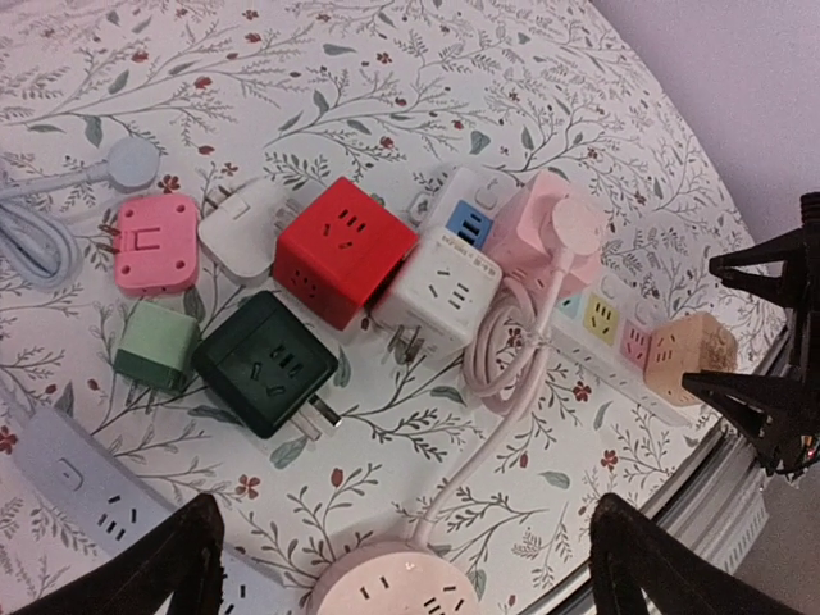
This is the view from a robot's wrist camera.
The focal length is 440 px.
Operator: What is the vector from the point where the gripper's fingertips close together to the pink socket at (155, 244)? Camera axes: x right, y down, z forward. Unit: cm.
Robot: (-15.7, -8.9, 14.9)
